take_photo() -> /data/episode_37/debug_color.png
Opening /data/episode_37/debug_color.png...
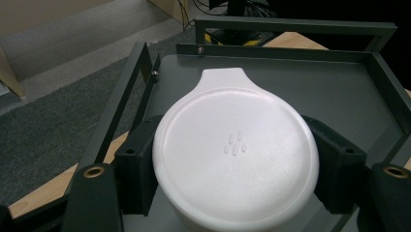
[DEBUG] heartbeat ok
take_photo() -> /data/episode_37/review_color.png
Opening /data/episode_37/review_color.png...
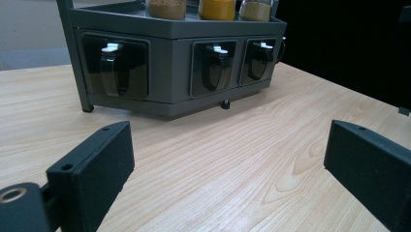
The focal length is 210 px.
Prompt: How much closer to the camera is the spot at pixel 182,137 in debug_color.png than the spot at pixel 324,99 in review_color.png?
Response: 447 mm.

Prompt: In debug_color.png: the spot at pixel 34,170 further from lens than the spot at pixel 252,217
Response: Yes.

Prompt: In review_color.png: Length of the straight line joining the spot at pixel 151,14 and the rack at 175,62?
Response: About 89 mm.

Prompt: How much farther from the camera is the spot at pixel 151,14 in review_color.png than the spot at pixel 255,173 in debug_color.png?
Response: 225 mm.

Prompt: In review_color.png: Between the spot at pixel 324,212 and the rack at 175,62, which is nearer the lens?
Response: The spot at pixel 324,212.

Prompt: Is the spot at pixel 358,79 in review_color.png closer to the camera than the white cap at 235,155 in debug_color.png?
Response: No.

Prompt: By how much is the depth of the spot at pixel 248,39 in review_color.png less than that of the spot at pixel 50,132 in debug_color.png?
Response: 846 mm.

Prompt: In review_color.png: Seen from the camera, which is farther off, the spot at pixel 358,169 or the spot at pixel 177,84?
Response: The spot at pixel 177,84.

